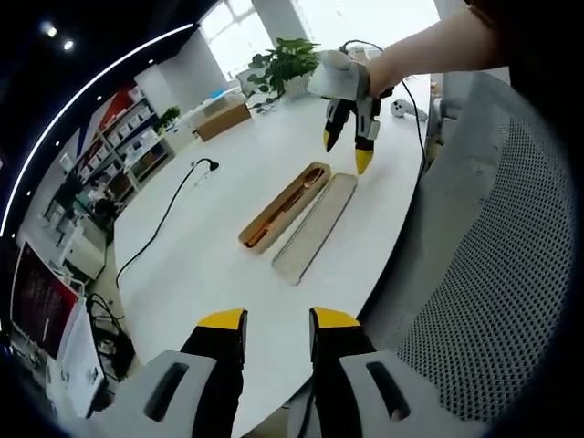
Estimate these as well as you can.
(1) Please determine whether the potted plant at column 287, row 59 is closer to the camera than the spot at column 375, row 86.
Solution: Nope.
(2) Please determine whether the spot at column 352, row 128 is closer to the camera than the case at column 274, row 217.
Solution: Nope.
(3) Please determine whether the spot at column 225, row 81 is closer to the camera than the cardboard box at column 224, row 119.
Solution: Nope.
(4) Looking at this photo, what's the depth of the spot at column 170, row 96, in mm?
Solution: 3788
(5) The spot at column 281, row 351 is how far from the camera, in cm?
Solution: 22
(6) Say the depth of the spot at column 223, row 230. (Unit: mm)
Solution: 408
